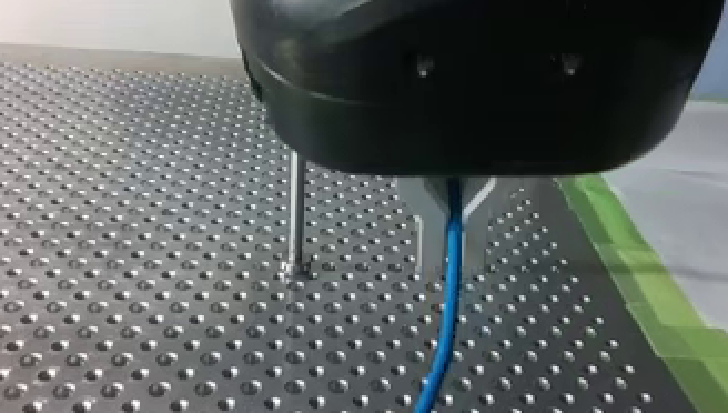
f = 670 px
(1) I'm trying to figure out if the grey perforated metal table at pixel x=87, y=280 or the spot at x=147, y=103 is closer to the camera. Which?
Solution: the grey perforated metal table at pixel x=87, y=280
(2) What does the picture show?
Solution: A blue cable runs between the prongs of a metal holder on a perforated metal table, beneath a rounded black housing.
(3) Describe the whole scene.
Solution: A grey metal surface covered in rows of holes fills most of the view, with green tape along its right side. A thin metal post and a forked metal holder stand on it, and a blue cable passes through the holder toward the bottom of the view. A large, glossy black housing blocks much of the upper part.
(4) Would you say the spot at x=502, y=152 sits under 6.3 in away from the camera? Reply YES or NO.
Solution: YES
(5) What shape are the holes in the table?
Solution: Round
